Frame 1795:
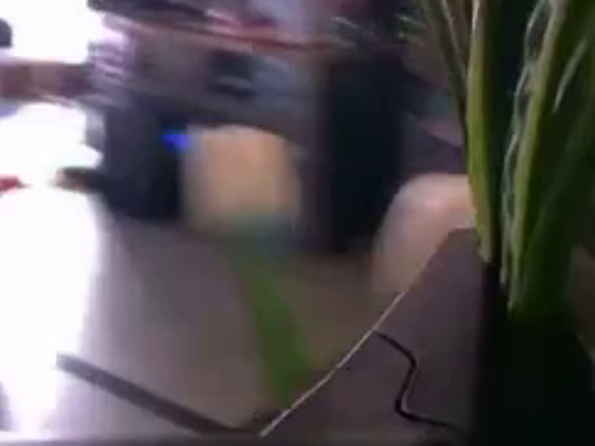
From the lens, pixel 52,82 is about 4.10 meters away.
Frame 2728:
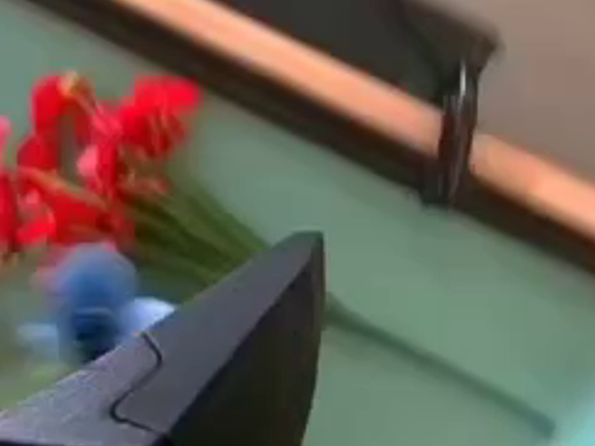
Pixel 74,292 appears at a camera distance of 0.38 meters.
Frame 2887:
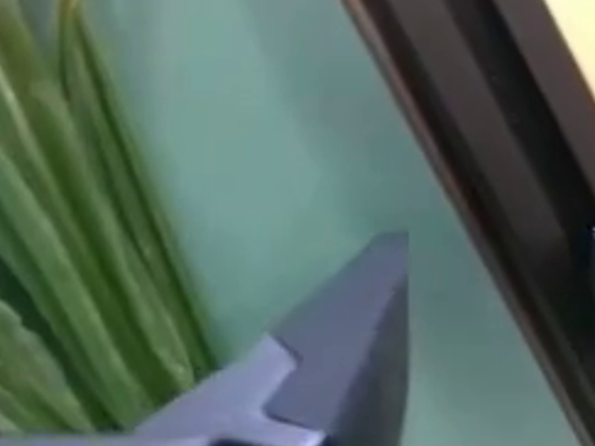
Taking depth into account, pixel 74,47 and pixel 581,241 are 0.07 meters apart.
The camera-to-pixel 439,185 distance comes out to 0.11 meters.
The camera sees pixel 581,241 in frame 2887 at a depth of 0.10 meters.
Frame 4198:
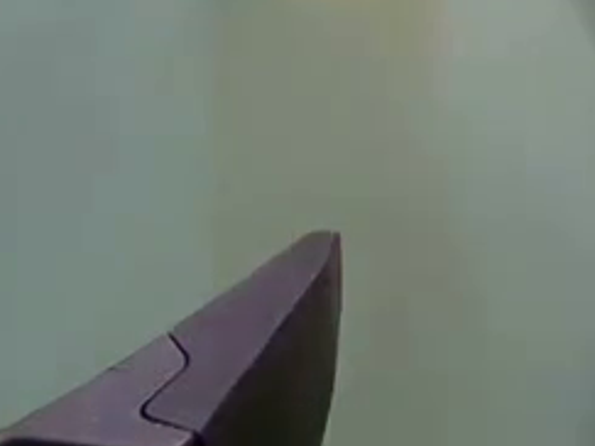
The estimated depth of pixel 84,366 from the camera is 0.20 meters.
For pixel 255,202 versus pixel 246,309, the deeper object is pixel 255,202.
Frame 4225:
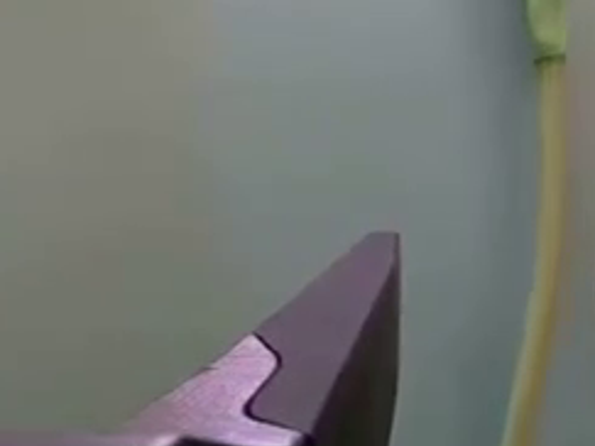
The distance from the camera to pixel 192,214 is 0.14 meters.
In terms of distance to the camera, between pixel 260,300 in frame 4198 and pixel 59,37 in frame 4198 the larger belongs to pixel 59,37 in frame 4198.
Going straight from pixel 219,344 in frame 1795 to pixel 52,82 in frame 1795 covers 2.00 meters.
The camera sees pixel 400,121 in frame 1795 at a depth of 3.78 meters.
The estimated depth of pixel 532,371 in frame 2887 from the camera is 0.11 meters.
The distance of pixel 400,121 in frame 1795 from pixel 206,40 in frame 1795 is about 0.96 meters.
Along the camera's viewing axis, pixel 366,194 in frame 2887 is 0.11 meters out.
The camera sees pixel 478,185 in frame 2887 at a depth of 0.11 meters.
